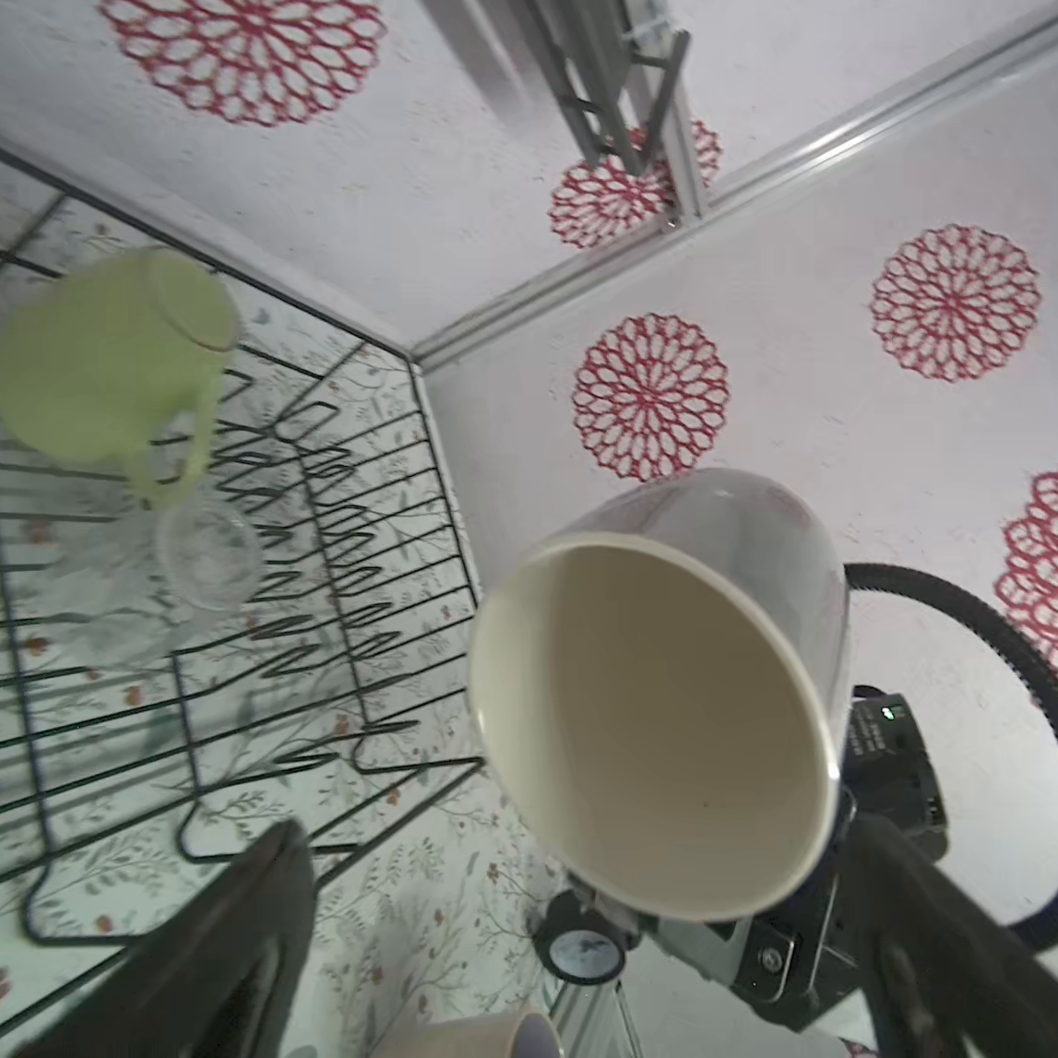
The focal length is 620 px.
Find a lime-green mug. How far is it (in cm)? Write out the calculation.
Position in the image: (112, 352)
Edges: (65, 464), (166, 249)
Size in the image = sqrt((166 - 65)^2 + (464 - 249)^2) = 238 px
Real size ≈ 11.7 cm
Depth = focal length * real size / size in the image = 620 * 11.7 / 238 = 30.5 cm
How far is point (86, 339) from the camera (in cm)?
29.0
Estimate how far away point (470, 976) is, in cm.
51.1
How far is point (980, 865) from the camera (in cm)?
66.9
